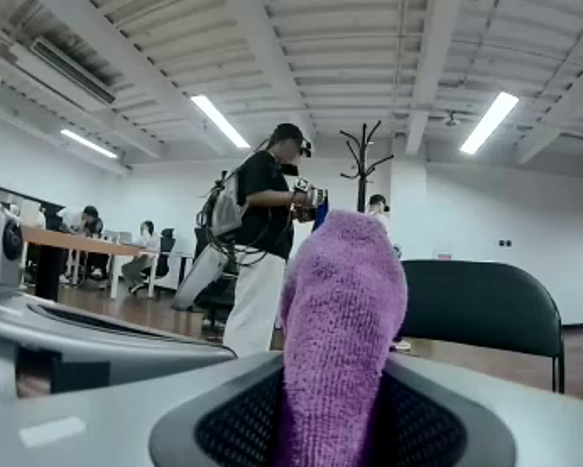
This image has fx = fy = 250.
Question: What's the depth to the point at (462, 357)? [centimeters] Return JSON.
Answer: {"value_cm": 196.7}

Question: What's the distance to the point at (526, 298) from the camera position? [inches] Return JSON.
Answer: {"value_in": 13.7}

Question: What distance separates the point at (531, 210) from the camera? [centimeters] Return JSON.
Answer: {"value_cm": 280.1}

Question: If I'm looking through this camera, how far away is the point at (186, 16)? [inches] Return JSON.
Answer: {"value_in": 78.9}

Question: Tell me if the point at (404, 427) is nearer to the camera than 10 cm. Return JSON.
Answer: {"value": true}

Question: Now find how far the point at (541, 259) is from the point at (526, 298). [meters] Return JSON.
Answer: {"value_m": 4.000}

